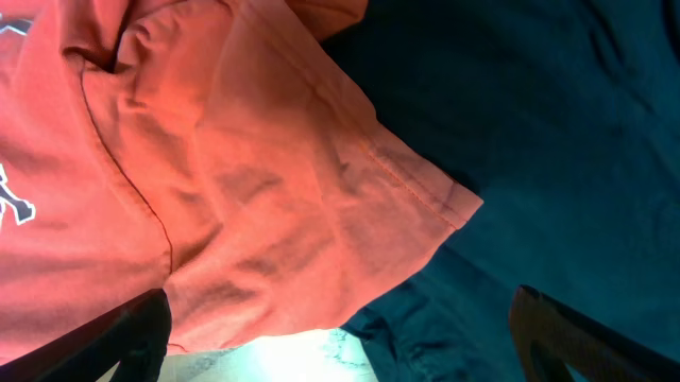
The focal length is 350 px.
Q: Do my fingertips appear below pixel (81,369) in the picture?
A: No.
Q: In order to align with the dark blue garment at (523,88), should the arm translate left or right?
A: The answer is right.
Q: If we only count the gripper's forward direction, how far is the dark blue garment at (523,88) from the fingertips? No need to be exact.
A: Roughly 0.12 m.
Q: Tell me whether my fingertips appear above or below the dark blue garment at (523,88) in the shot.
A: In the shot, the fingertips are below the dark blue garment at (523,88).
